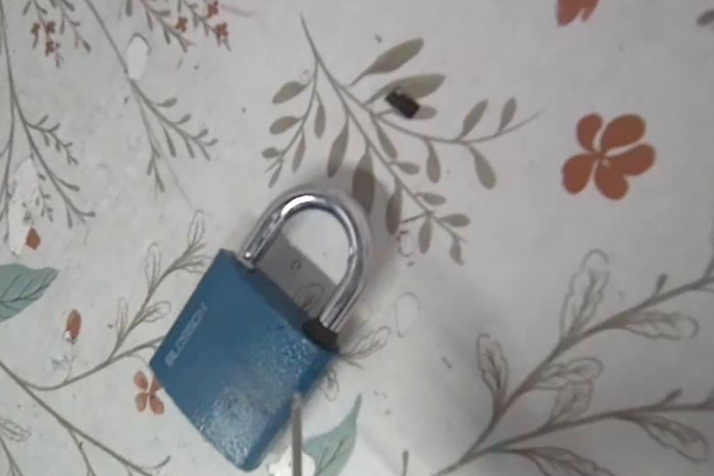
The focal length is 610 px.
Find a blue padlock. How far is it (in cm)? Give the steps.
Pixel: (245, 353)
Opposite edges: (191, 421), (351, 202)
Size in pixels = sqrt((351 - 191)**2 + (421 - 202)**2) = 271 px
Real size ~ 6.1 cm
Depth = focal length * real size / size in pixels = 610 * 6.1 / 271 = 13.7 cm
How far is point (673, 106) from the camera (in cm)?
11.8
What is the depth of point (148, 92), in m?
0.17
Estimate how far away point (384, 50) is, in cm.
14.3
